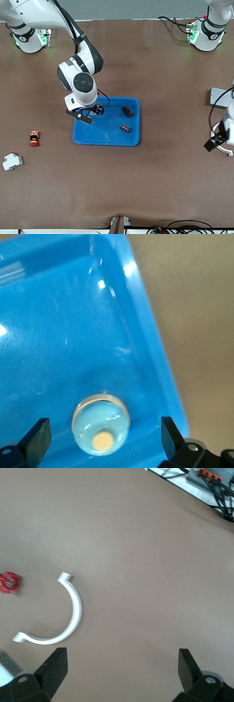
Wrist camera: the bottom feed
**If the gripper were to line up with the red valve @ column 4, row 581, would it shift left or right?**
left

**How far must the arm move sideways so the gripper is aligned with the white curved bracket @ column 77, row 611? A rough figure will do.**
left: 12 cm

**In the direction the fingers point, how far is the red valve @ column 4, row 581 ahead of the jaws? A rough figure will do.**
approx. 25 cm

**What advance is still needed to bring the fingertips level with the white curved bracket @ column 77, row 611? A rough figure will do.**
approx. 28 cm

